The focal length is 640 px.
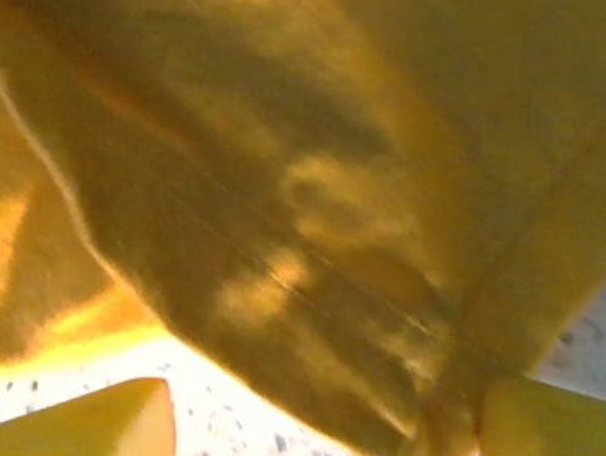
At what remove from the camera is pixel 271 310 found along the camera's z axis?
0.099 m

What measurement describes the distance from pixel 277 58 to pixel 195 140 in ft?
0.057

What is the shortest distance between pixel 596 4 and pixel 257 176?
0.054m

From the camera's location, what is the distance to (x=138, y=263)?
93 millimetres

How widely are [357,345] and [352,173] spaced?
0.088 ft

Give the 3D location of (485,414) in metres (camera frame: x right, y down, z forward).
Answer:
(0.026, 0.026, 0.093)

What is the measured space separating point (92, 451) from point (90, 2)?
63 mm

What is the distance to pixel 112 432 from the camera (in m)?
0.077

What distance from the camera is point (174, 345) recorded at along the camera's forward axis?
123 mm

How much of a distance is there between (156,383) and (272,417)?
0.036 m

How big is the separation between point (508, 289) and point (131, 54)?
67mm

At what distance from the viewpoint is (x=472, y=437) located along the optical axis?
0.103 m

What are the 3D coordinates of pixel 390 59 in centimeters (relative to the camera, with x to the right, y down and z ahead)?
(1.3, -2.5, 9.2)

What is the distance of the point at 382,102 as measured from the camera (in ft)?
0.307

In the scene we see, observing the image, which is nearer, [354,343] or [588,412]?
[588,412]

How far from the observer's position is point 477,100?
0.302 ft

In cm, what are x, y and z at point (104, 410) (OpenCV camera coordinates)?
(-2.5, 2.3, 8.3)

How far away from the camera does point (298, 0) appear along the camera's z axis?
3.61 inches

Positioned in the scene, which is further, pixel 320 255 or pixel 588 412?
pixel 320 255

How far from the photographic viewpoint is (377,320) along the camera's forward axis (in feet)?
0.331
